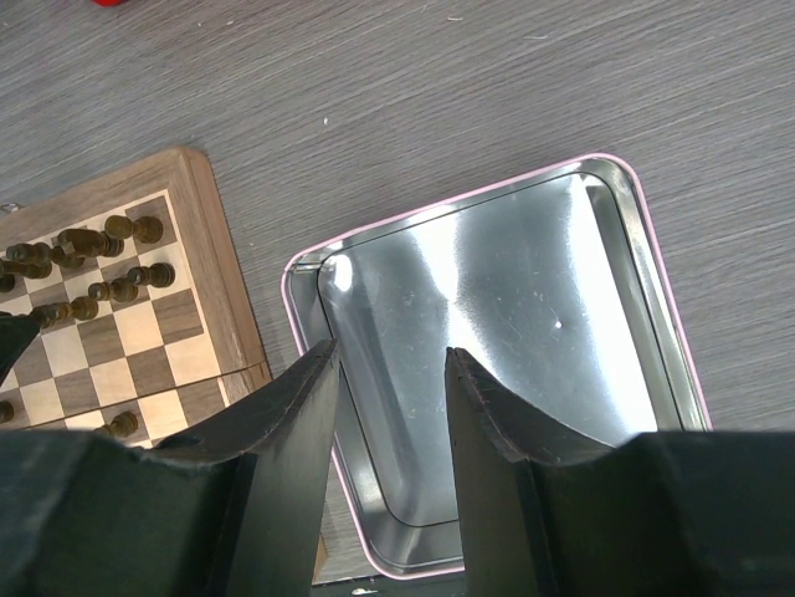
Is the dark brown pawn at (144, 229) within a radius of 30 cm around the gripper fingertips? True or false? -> true
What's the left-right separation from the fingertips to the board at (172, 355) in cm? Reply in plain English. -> It's 14.1 cm to the left.
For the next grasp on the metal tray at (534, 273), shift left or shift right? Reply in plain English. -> I'd say right.
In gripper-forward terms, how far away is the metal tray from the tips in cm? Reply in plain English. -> 10.9 cm.
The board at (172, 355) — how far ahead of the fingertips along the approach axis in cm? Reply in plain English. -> Roughly 8.6 cm ahead of the tips.
